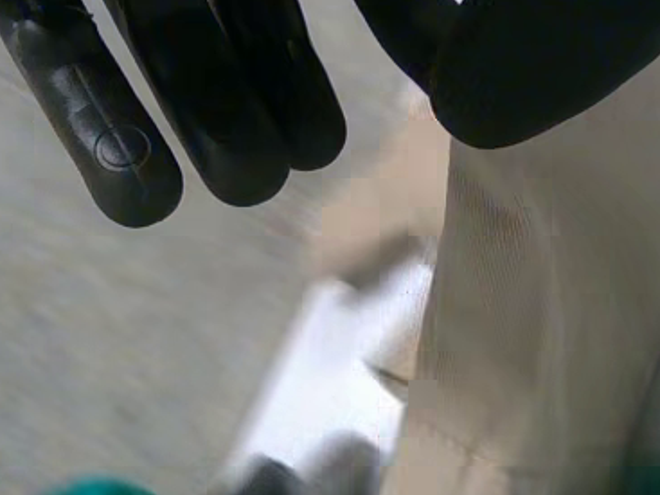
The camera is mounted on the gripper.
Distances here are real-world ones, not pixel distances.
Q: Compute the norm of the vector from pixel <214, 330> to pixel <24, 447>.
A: The distance is about 0.172 m.
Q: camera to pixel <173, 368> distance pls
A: It's roughly 0.593 m from the lens.
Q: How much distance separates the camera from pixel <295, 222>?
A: It's about 0.634 m away.
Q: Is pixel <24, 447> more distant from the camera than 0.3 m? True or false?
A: true
